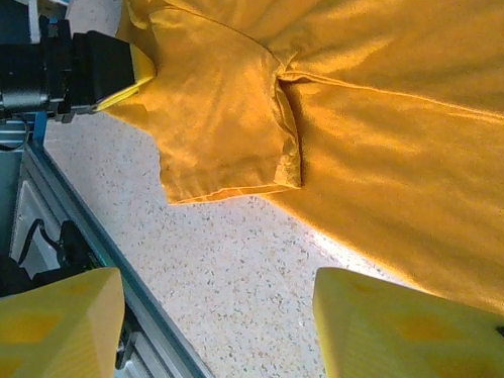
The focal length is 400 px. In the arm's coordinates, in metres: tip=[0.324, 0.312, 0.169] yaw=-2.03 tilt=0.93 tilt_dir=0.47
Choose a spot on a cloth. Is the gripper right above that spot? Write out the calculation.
Cloth: pixel (338, 39)
Going straight down, the gripper lands at: (439, 214)
Offset right in the image ≈ -0.046 m
Offset up in the image ≈ 0.095 m
Image right, in the arm's axes = (cos(yaw), sin(yaw)) = (cos(-2.03), sin(-2.03)) = (-0.443, -0.896)
Image up, in the arm's axes = (-sin(yaw), cos(yaw)) = (0.896, -0.443)
Move = offset right × image right + offset up × image up = -0.046 × (-0.443, -0.896) + 0.095 × (0.896, -0.443) = (0.105, -0.001) m
Goal = tip + move = (0.324, 0.312) + (0.105, -0.001) = (0.429, 0.311) m
Distance to move = √(0.105² + (-0.001)²) = 0.105 m
Lined up (within 0.02 m)? 0.105 ≥ 0.02, so no
